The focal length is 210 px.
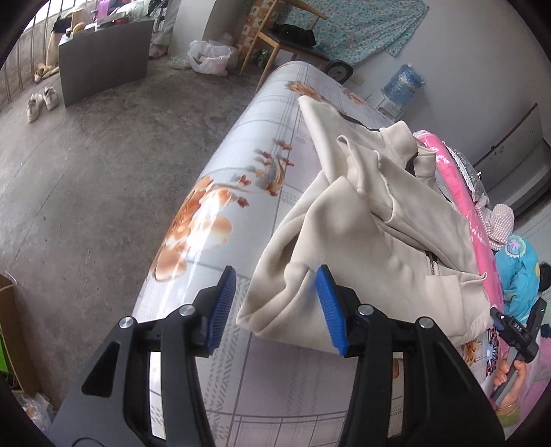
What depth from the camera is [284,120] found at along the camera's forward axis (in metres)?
0.263

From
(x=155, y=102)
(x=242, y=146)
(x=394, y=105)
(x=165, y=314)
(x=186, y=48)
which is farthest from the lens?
(x=394, y=105)

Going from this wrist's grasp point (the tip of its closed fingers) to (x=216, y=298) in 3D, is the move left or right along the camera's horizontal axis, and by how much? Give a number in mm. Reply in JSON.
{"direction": "left", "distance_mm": 26}

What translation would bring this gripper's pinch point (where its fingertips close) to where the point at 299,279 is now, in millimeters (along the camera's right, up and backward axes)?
(15, -4, -2)

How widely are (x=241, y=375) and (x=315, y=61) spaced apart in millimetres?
1472

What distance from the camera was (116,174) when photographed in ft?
1.959

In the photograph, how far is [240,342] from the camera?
0.119 m

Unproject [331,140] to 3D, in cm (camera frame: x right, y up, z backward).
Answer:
(6.8, 9.9, -24.3)

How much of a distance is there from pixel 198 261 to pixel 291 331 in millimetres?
78

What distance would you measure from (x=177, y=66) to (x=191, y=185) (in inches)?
40.57

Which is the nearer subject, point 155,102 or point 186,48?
point 155,102

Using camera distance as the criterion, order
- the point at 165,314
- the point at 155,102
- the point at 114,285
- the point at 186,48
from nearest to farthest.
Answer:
the point at 165,314
the point at 114,285
the point at 155,102
the point at 186,48

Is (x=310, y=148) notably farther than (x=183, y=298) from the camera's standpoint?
Yes

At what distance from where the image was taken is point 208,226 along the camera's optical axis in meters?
0.157

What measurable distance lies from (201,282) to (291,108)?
0.897 ft

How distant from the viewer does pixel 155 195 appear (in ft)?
2.088

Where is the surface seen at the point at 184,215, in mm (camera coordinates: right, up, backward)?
(-82, 4, -175)

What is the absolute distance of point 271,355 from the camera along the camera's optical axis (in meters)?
0.122

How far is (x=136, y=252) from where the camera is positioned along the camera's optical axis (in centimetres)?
53.3

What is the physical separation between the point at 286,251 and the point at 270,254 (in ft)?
0.048

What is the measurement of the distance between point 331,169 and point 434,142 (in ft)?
2.710

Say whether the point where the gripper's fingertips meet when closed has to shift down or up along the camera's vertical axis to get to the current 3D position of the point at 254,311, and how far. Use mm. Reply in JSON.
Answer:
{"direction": "down", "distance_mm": 23}

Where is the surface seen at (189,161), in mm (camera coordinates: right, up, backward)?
(-339, 227, -759)

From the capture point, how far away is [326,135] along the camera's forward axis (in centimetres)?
24.3

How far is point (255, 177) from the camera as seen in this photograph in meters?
0.192

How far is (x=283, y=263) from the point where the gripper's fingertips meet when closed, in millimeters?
20

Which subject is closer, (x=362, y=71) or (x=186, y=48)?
(x=186, y=48)
